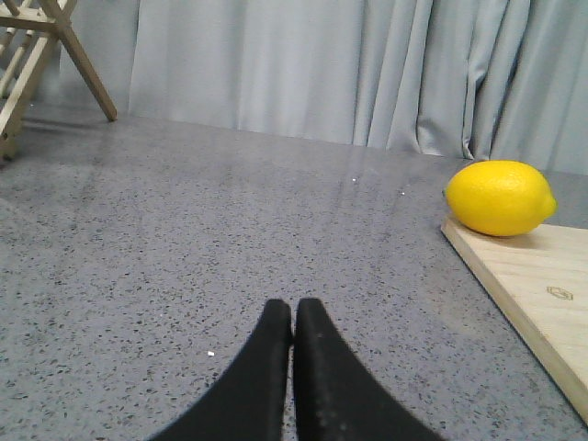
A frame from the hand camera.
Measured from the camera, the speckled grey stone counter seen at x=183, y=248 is 35.5 cm away.
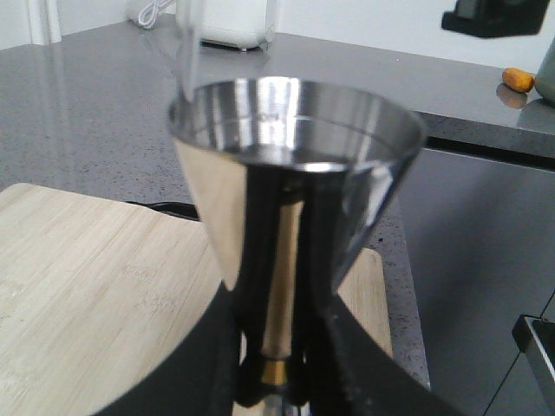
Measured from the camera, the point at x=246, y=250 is 7.4 cm away.
